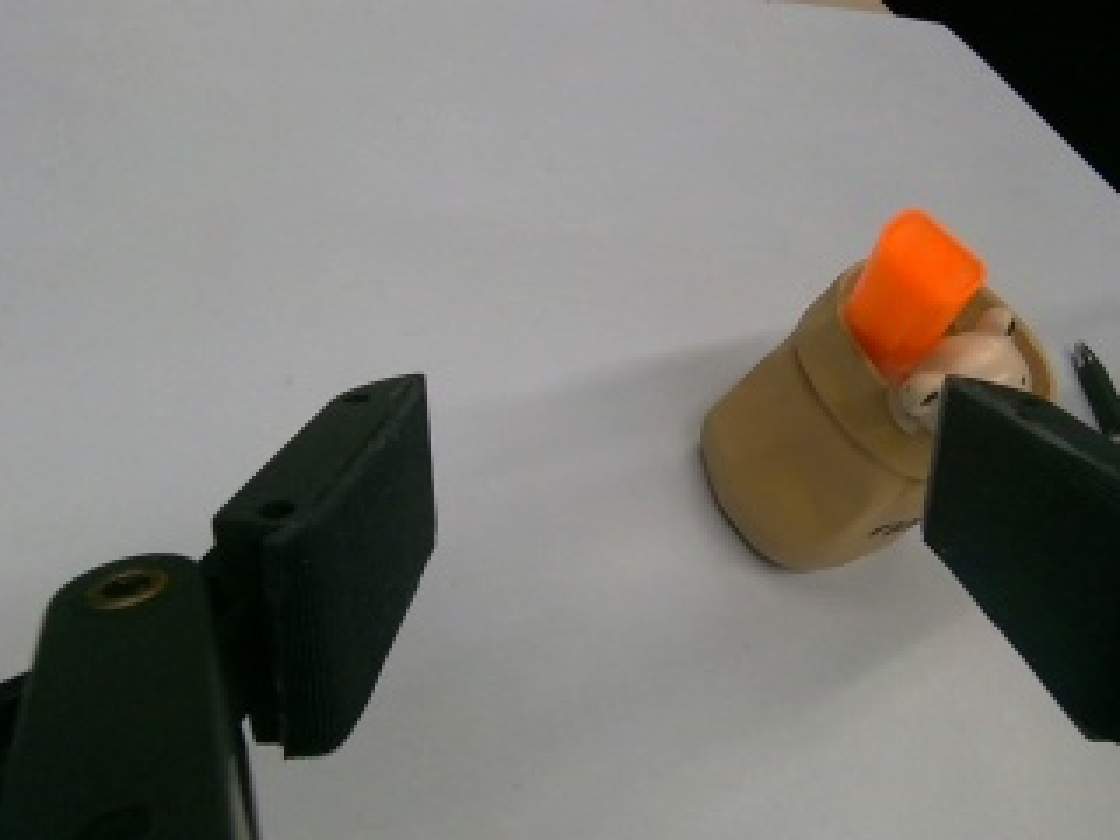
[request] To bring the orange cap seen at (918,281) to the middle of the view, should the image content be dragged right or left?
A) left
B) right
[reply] A
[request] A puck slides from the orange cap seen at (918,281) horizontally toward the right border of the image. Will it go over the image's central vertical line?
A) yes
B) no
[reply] B
